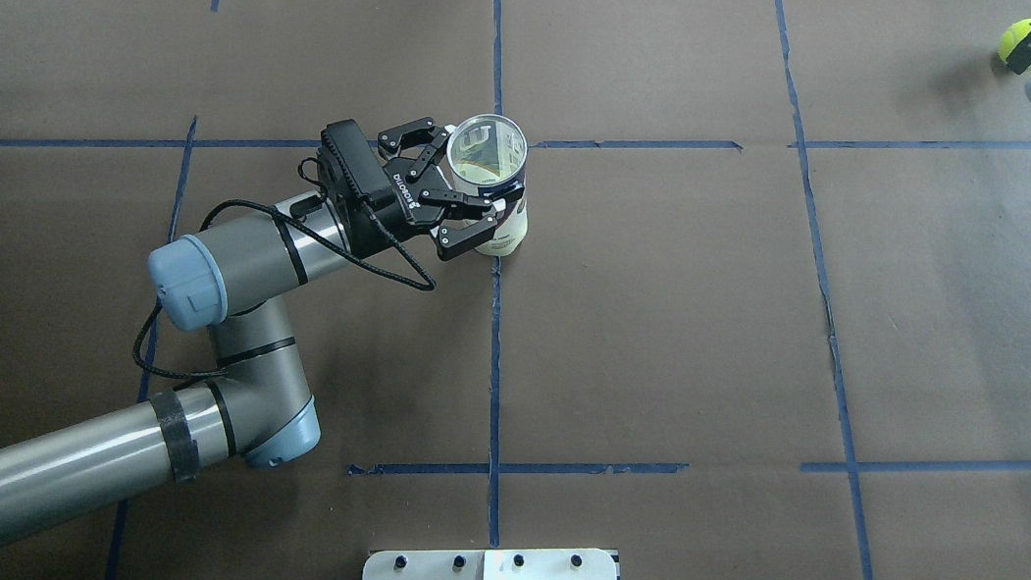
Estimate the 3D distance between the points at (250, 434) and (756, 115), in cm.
72.1
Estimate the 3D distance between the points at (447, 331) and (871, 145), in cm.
59.9
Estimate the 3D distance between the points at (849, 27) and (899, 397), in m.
0.512
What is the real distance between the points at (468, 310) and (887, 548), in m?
0.520
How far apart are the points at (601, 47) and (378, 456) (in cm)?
60.3
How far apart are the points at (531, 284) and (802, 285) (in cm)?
32.9
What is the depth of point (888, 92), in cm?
93.3
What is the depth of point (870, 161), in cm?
89.3
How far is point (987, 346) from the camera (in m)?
0.808
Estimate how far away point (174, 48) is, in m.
0.940
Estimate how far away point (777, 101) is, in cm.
92.9
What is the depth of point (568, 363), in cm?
79.5
